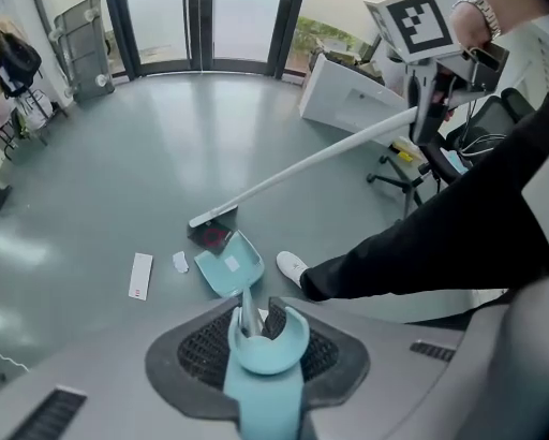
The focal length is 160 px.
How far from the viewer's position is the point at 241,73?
1426 mm

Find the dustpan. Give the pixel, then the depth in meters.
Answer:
(231, 266), 0.697 meters

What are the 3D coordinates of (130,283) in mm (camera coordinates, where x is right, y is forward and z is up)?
(-646, 538, -295)

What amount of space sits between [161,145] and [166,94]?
2.379 feet

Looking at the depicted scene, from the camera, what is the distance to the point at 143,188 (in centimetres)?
71.2

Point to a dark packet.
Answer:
[217, 236]

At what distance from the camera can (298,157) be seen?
1067mm

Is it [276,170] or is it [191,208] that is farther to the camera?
[276,170]

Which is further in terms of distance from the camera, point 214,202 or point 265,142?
point 265,142

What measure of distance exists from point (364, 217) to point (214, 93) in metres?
1.573

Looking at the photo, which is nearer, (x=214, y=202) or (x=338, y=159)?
(x=214, y=202)

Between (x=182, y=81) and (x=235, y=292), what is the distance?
6.453ft

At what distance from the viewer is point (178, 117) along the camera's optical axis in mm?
966

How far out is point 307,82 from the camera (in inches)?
56.94

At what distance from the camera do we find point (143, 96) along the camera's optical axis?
99.6cm

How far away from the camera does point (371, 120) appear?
52.46 inches

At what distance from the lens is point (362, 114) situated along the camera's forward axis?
128.2 cm

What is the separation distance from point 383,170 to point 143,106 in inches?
85.44

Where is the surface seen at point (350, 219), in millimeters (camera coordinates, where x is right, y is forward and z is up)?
(472, 977, 4)
